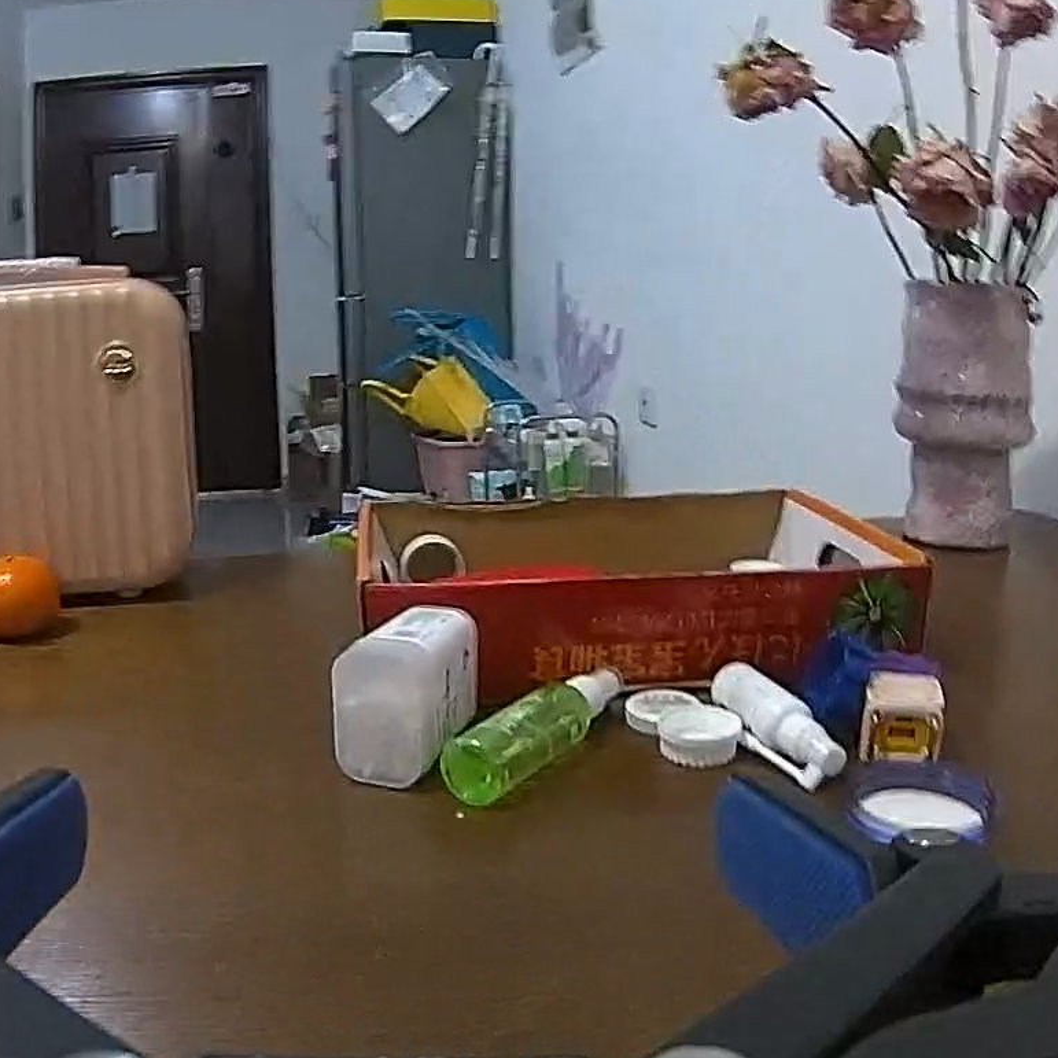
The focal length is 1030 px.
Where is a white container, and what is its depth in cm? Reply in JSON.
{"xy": [404, 716], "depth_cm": 44.7}
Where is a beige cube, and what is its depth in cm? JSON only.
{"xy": [900, 719], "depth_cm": 43.9}
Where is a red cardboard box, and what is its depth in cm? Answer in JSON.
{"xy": [685, 657], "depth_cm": 54.0}
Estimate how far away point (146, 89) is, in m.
4.621
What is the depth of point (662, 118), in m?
1.994
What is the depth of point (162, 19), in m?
4.531
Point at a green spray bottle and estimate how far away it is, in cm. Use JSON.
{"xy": [527, 737], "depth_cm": 44.9}
